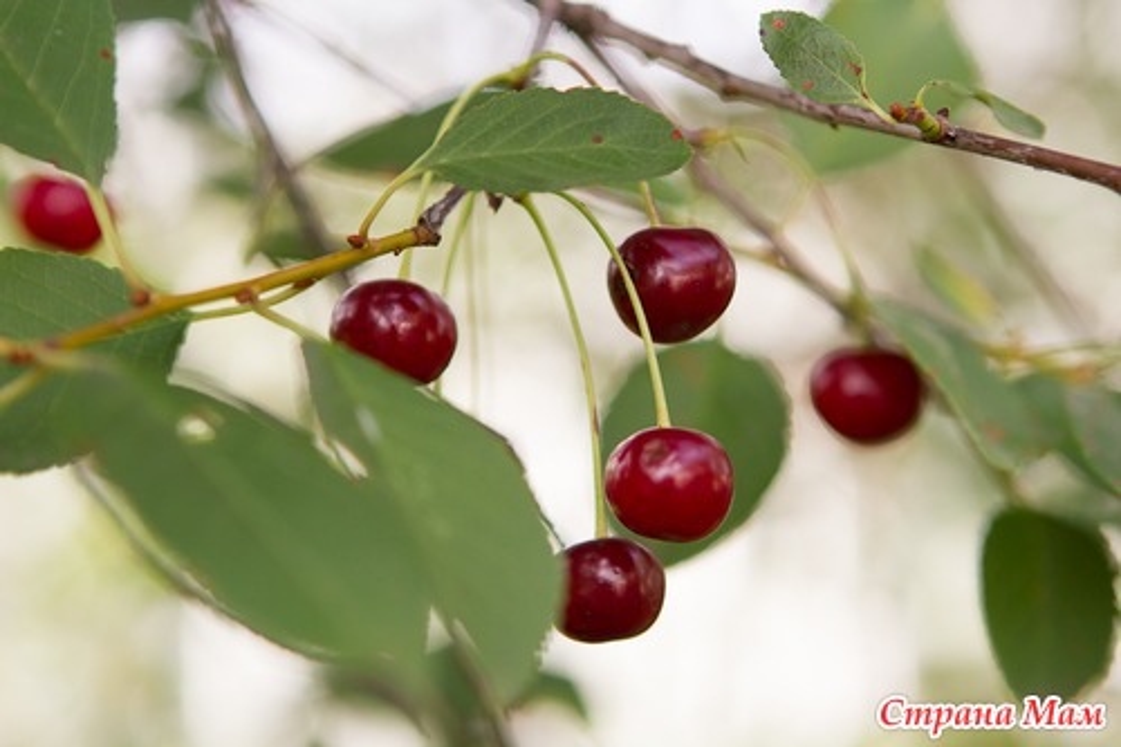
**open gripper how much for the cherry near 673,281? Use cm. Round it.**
2 cm.

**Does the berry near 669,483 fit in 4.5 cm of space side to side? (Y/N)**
Y.

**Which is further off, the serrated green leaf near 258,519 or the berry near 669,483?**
The berry.

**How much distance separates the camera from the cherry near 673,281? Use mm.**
295 mm.

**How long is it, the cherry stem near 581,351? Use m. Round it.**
0.05 m.

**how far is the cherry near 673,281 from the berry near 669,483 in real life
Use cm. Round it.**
3 cm.

